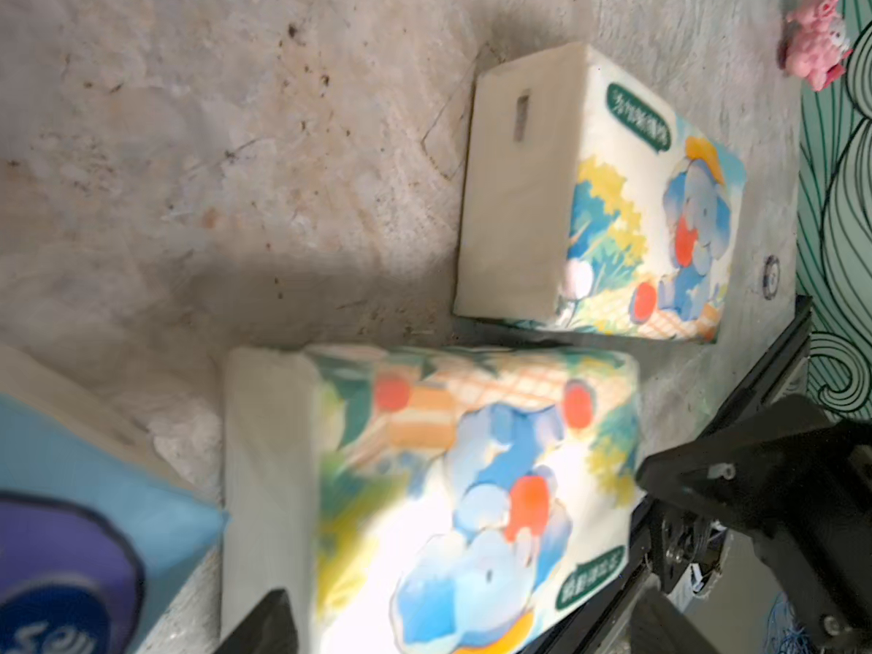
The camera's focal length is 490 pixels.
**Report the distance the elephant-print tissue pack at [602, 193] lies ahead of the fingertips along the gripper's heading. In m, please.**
The elephant-print tissue pack at [602, 193]: 0.101m.

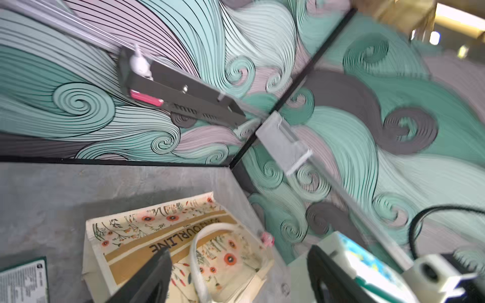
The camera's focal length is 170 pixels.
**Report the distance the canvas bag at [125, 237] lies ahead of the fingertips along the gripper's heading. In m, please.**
The canvas bag at [125, 237]: 0.190m.

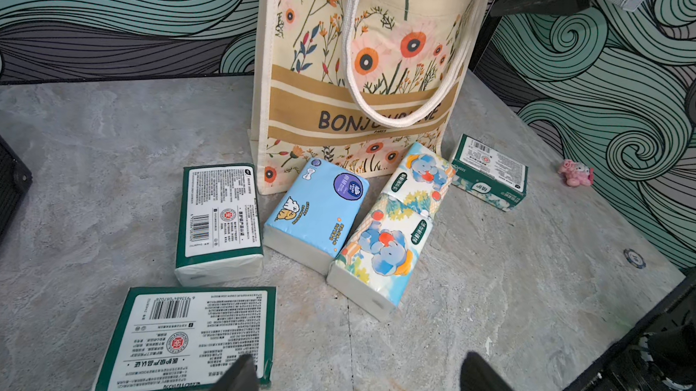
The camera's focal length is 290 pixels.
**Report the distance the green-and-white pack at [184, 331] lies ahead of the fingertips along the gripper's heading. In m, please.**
The green-and-white pack at [184, 331]: 0.125m.

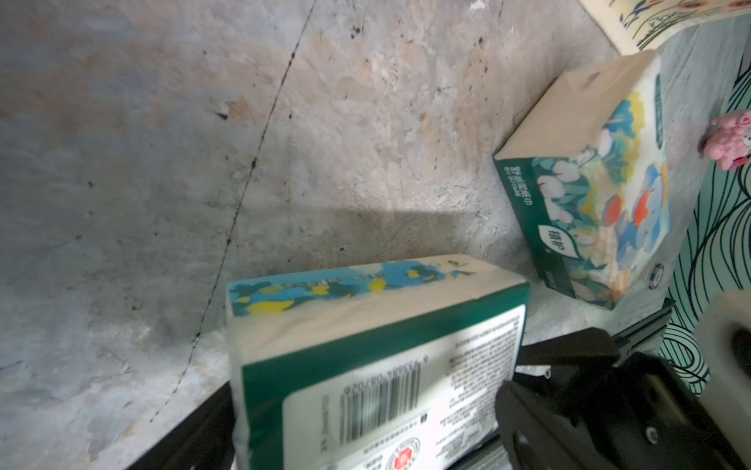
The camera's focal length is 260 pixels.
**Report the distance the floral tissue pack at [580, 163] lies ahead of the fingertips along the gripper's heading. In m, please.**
The floral tissue pack at [580, 163]: 0.078m.

